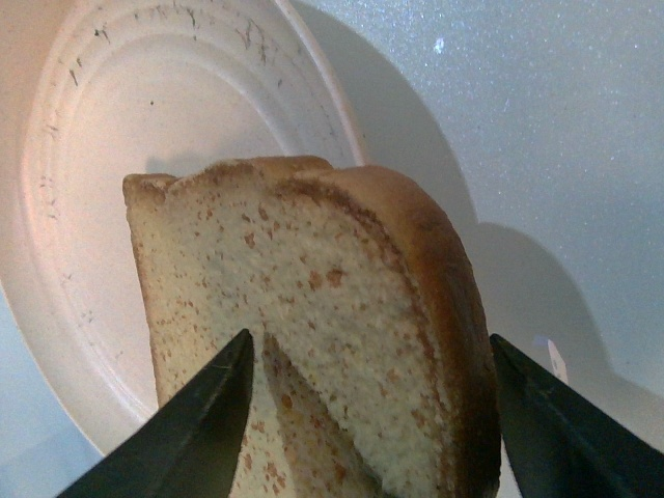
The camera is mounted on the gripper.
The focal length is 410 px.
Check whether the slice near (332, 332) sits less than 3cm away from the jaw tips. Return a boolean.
true
